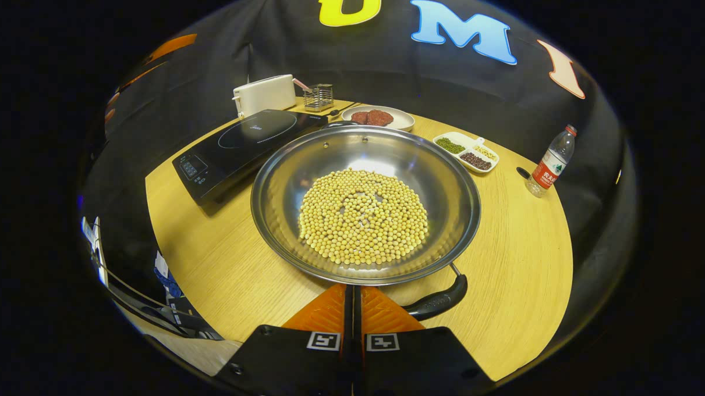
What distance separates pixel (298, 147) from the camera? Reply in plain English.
Looks like 248 mm.
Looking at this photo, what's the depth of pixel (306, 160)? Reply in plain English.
It's about 261 mm away.
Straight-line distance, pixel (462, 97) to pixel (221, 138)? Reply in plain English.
Best guess: 725 mm.
